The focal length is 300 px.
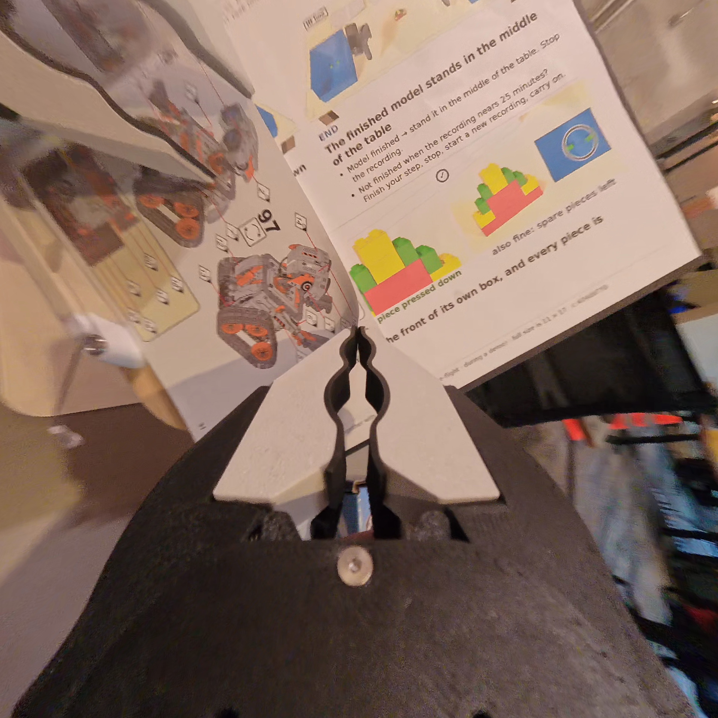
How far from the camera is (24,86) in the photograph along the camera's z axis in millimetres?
97

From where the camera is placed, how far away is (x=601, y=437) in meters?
1.207

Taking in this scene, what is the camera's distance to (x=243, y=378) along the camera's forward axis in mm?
169

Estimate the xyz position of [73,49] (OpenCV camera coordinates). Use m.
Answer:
(-0.133, -0.145, 0.141)

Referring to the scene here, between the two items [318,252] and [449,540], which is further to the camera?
[318,252]

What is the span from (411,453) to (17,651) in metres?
0.356

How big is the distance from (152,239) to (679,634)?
3.197m

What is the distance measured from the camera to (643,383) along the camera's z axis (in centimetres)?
81.9

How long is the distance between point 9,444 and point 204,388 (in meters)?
0.219

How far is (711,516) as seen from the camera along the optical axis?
3.669m

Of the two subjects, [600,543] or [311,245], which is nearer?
[311,245]

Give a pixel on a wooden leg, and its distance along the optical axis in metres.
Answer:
[151,392], 0.178 metres

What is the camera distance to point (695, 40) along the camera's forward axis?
153.94 inches

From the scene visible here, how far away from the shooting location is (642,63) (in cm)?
422.2

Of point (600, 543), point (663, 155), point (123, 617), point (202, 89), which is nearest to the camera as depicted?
point (123, 617)

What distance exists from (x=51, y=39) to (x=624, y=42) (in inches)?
281.38

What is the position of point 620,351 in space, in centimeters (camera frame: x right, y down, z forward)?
(73.3, -2.0, 84.5)

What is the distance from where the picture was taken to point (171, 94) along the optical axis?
14.8 cm
